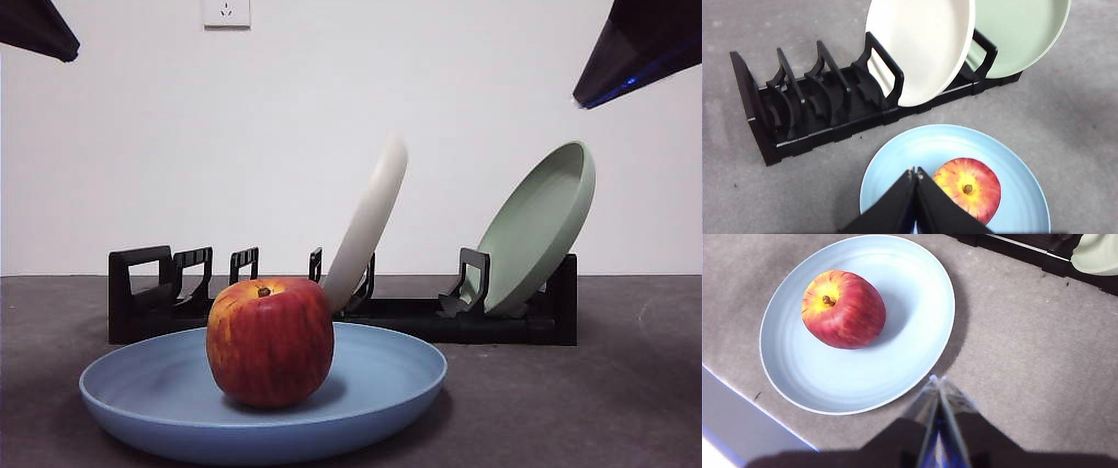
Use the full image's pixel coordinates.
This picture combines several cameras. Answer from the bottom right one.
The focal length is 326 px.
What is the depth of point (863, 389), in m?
0.304
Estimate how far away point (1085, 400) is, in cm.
27.7
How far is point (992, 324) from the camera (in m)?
0.324
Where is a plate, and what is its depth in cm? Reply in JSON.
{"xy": [911, 311], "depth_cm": 34.0}
